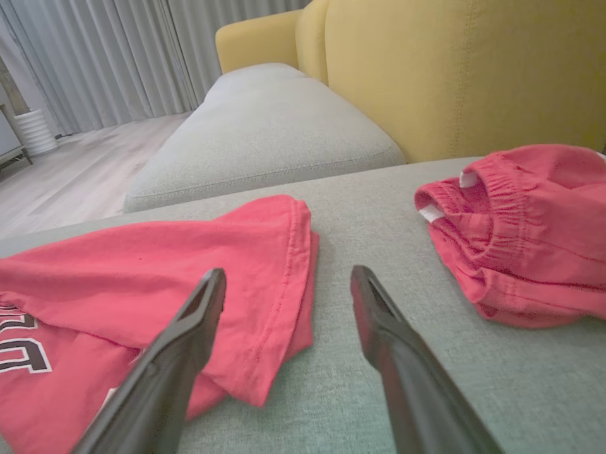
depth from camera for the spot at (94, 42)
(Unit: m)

3.035

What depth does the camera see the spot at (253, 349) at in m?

0.156

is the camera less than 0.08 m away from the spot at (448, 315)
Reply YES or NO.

NO.

